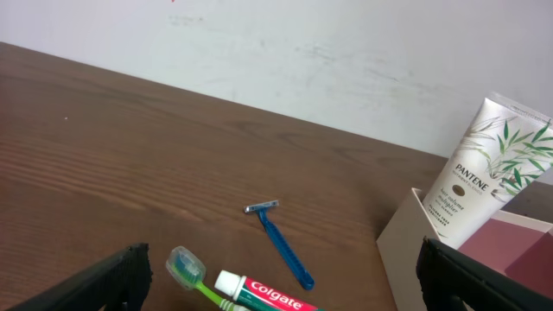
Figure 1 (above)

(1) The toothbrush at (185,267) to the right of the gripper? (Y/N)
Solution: N
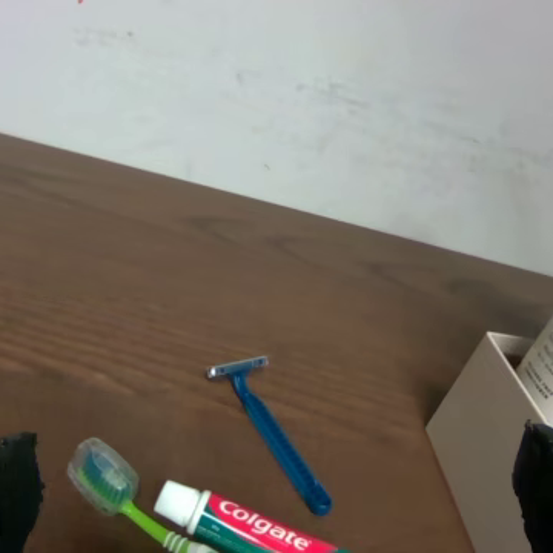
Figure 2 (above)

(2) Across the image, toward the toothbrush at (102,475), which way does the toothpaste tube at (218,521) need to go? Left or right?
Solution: left
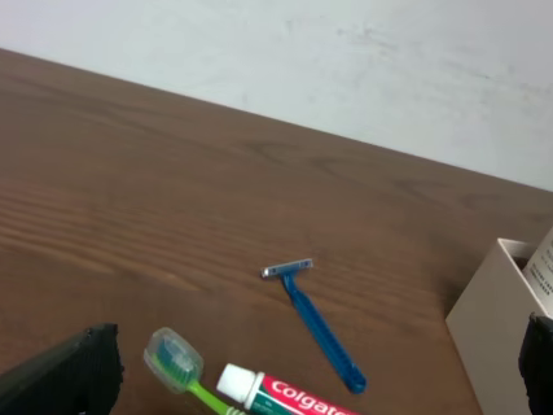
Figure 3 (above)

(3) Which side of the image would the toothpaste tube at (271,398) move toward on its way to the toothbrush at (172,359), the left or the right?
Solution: left
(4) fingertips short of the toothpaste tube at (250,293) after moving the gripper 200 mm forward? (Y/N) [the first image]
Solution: N
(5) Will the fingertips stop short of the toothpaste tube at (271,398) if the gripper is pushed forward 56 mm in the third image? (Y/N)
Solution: Y
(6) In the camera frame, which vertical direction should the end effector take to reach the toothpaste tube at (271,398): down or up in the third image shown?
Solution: down
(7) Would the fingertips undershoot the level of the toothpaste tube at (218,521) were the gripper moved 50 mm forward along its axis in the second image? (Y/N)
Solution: Y
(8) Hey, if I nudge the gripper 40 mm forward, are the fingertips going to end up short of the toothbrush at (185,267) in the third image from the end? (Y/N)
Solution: Y
